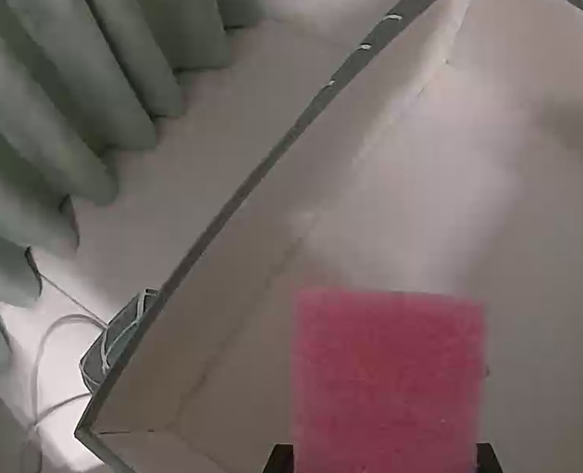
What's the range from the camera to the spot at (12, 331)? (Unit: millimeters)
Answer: Somewhere near 818 mm.
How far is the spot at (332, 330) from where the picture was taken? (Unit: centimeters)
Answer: It's about 10.0 cm away.
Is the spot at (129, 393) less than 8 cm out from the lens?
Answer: No
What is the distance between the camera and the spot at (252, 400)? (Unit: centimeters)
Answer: Looks like 21.6 cm.
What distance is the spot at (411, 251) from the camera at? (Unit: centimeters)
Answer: The depth is 23.8 cm.
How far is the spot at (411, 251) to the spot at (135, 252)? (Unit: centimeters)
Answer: 69.9 cm
